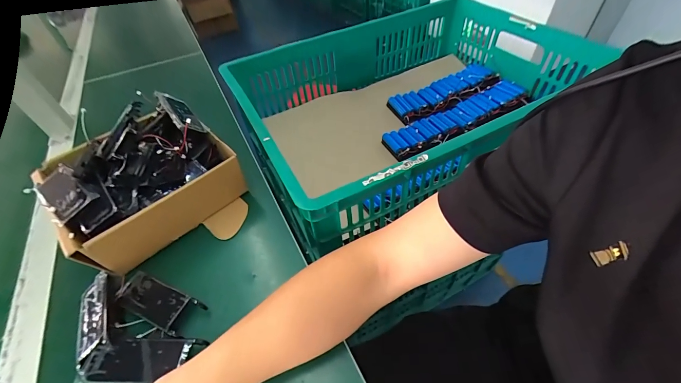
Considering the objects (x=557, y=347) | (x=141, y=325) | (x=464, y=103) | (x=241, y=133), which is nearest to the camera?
(x=557, y=347)

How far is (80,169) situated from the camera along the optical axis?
0.371m

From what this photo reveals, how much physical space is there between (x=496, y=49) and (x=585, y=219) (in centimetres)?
66.3

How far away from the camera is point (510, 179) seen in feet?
0.797

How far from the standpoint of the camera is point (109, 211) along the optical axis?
13.67 inches

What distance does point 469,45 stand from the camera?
77.6cm

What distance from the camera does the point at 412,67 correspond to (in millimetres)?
798

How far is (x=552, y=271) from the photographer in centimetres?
23.9

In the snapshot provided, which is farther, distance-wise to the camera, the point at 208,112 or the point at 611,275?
the point at 208,112

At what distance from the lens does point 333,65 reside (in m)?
0.786

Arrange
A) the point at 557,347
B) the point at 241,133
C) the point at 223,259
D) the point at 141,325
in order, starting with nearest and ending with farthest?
the point at 557,347, the point at 141,325, the point at 223,259, the point at 241,133

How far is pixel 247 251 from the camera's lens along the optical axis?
406 millimetres

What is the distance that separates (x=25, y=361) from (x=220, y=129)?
18.63 inches

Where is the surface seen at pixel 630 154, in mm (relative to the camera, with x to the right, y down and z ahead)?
(191, -25, 194)

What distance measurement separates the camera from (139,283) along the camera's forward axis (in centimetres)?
35.6

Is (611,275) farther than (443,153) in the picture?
No

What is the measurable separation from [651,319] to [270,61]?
2.306 feet

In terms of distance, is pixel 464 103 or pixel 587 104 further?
pixel 464 103

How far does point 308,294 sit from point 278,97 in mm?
584

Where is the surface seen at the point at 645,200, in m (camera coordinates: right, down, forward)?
(0.204, 0.006, 0.197)

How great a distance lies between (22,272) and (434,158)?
0.570 m

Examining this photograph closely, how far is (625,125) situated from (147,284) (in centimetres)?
47.2

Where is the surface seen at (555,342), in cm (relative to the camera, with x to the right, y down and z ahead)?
(18.7, 13.1, 25.7)
